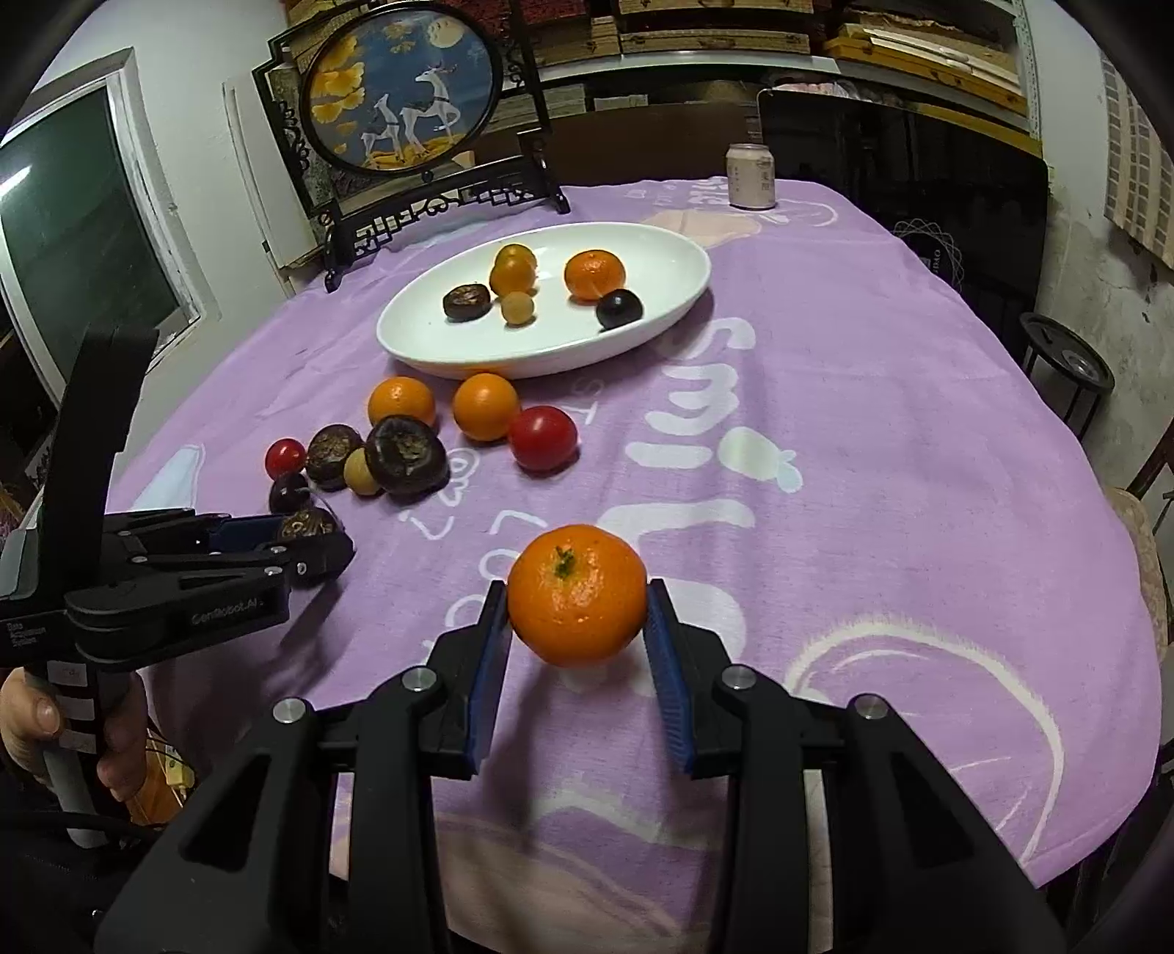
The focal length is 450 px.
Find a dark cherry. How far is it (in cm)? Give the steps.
Pixel: (617, 310)
Endpoints: (596, 316), (640, 300)
Apparent size = √((640 − 596)² + (316 − 300)²) = 47 px
Real size ≈ 2.9 cm
Distance from the camera = focal length × real size ÷ apparent size = 450 × 2.9 ÷ 47 = 27.8 cm
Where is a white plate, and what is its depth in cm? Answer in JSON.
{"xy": [666, 266], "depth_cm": 32.9}
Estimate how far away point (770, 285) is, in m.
0.307
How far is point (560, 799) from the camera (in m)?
0.109
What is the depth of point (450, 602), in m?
0.173
